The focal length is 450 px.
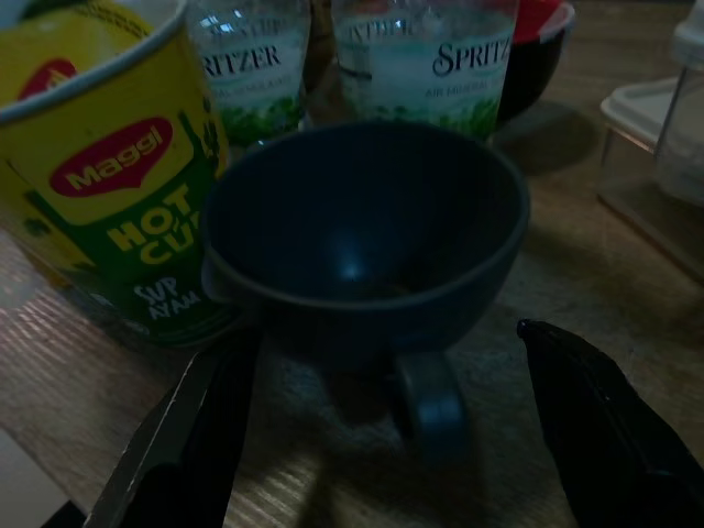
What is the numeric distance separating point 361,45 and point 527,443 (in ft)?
0.506

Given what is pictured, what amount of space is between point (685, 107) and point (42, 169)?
0.659 feet

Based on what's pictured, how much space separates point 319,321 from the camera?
0.096 m

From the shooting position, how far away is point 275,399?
0.163m

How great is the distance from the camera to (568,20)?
26.2cm

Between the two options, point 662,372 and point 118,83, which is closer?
point 118,83

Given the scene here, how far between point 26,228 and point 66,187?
2.0 centimetres

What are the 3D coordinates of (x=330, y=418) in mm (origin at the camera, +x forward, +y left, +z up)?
(156, 7, -57)

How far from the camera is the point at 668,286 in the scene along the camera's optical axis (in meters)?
0.191

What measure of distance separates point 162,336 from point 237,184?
0.234 feet

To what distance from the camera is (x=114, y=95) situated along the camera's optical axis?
10.3 cm

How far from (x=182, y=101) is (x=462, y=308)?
0.297 ft

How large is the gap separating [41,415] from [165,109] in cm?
13.2

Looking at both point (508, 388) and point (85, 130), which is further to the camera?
point (508, 388)

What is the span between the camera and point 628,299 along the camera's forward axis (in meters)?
0.186

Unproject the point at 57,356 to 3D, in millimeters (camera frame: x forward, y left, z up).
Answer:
(189, 125, -43)

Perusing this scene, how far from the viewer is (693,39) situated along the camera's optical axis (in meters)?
0.139

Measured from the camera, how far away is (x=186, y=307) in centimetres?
15.7

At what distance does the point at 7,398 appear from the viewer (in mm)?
175

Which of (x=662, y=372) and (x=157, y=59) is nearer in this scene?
(x=157, y=59)

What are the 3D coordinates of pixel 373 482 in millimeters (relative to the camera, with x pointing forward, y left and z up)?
(139, -7, -71)
